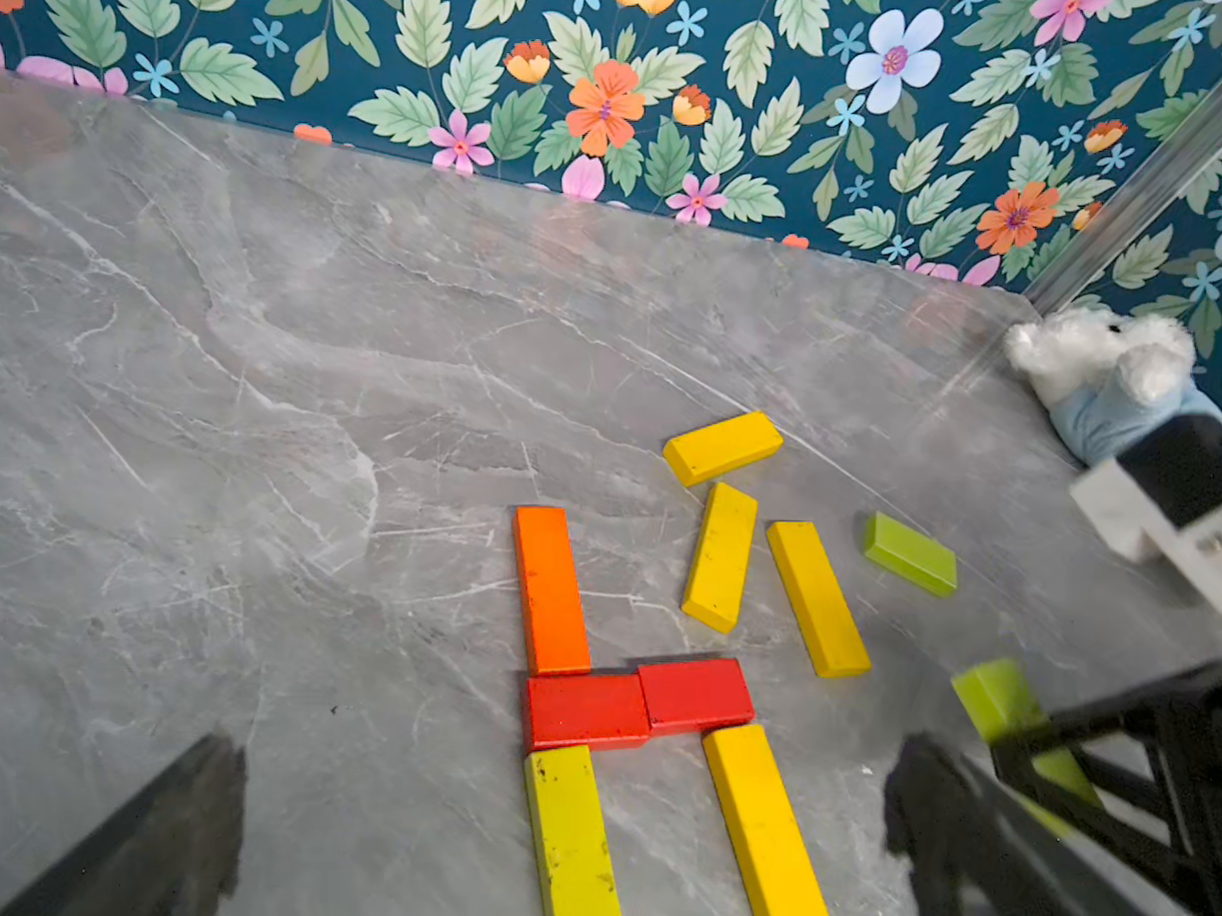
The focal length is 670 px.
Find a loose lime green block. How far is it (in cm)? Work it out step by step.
Location: (907, 551)
Edges: (865, 530), (958, 580)
Apparent span = sqrt((958 - 865)**2 + (580 - 530)**2) = 106 px
Physical span ~ 7.0 cm
Distance = focal length * physical span / apparent span = 670 * 7.0 / 106 = 44.2 cm
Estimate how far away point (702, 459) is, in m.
0.451
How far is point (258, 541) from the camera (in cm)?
34.0
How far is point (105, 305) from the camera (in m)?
0.403
